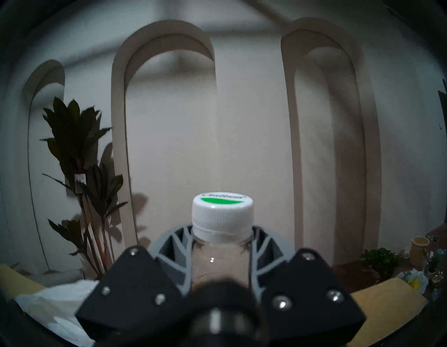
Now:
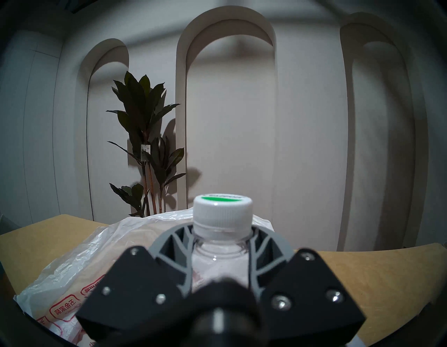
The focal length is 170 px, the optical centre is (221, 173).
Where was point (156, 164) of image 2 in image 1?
[93, 195]
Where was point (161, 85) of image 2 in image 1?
[91, 108]
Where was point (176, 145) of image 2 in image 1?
[115, 171]
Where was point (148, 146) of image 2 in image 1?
[83, 175]
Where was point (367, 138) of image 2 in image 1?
[313, 146]
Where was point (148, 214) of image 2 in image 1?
[92, 250]
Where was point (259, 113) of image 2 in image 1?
[203, 131]
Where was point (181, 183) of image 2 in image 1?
[125, 211]
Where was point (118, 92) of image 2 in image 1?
[48, 118]
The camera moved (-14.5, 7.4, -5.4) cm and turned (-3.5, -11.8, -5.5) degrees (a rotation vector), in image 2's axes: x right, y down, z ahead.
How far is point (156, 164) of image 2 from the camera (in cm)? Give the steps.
In image 1: (93, 195)
Lens distortion: too large to triangulate
Estimated depth ≈ 128.4 cm
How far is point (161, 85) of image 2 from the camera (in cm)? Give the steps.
In image 1: (91, 108)
Lens distortion: too large to triangulate
Estimated depth ≈ 109.9 cm
